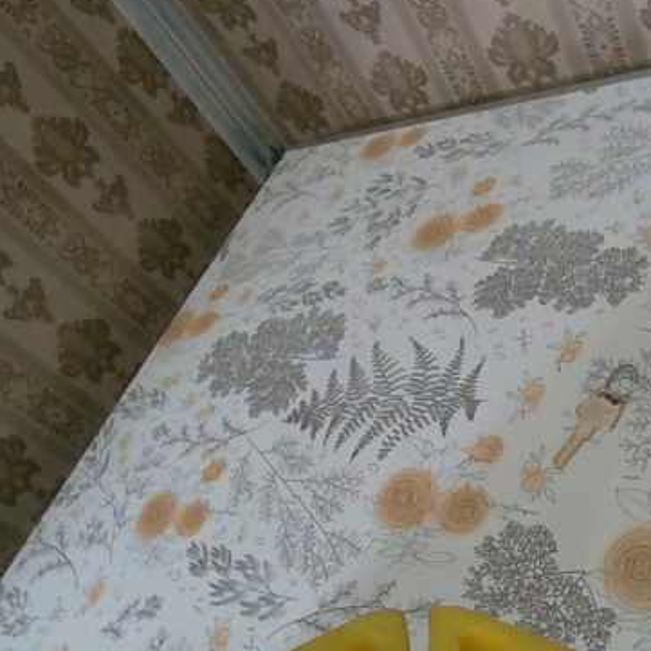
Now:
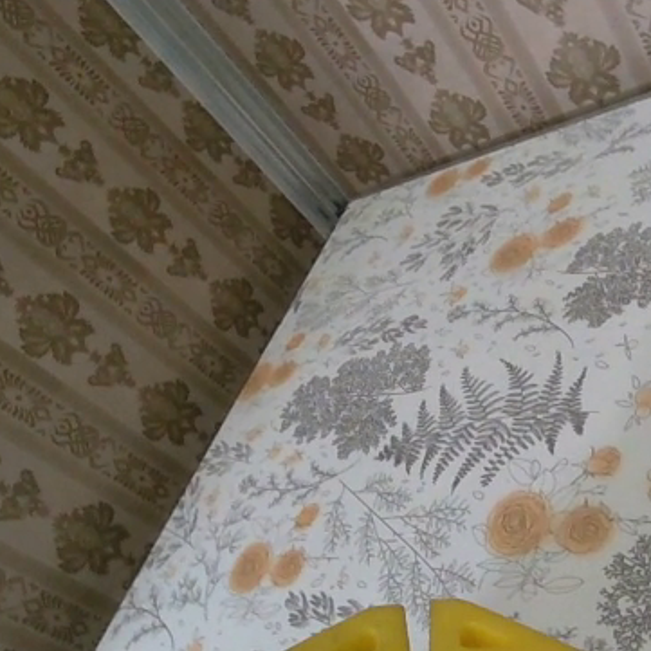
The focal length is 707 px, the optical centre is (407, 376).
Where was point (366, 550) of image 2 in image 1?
[267, 509]
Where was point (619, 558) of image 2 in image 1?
[488, 540]
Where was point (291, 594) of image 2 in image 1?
[193, 544]
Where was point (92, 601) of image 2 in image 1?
[0, 532]
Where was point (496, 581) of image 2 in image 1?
[380, 550]
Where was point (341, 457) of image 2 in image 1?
[252, 415]
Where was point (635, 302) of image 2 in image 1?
[537, 298]
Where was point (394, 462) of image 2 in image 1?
[300, 426]
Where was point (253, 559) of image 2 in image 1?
[160, 507]
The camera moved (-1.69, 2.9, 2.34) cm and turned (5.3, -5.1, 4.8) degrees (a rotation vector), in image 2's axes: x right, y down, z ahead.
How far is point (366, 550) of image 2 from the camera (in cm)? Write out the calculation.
Match in image 1: (267, 509)
Lens distortion: small
With the camera's turn undone = (267, 509) rotated by (-5.3, 5.1, -4.8) degrees = (343, 585)
Parallax in y = 585 - 550 = 35 px
Pixels from centre = 585 - 376 = 209 px
Depth = (focal length * move down - pixels from centre * move ahead) / parallax = (707 * 2.9 - 209 * 2.34) / 35 = (2050.3 - 489.06) / 35 = 1561.24 / 35 = 44.6 cm
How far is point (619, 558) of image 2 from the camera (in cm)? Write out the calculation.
Match in image 1: (488, 540)
Lens distortion: small
With the camera's turn undone = (488, 540) rotated by (-5.3, 5.1, -4.8) degrees = (572, 603)
Parallax in x = 572 - 619 = -47 px
Pixels from centre = 572 - 407 = 165 px
Depth = (focal length * move right - pixels from centre * move ahead) / parallax = (707 * (-1.69) - 165 * 2.34) / (-47) = (-1194.83 - 386.1) / (-47) = -1580.93 / (-47) = 33.6 cm
